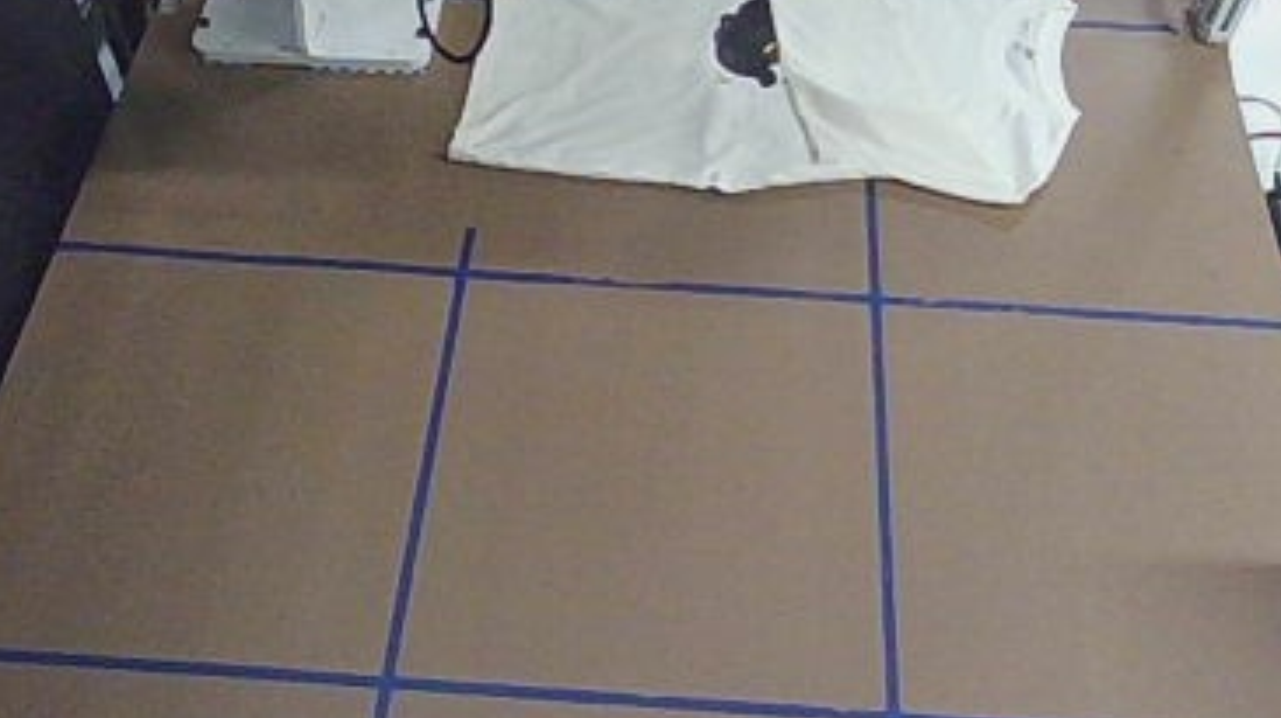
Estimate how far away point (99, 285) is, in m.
1.24
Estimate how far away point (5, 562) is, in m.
1.08
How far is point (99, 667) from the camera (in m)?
1.03
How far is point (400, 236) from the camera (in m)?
1.27
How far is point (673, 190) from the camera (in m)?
1.31
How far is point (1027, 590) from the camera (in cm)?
107.0
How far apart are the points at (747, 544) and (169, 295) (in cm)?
59.8
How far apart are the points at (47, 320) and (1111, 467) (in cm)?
98.6
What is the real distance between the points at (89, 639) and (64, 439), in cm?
19.6
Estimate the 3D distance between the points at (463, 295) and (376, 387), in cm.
12.5
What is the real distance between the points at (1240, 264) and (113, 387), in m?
1.08
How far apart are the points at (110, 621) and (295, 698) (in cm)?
17.3
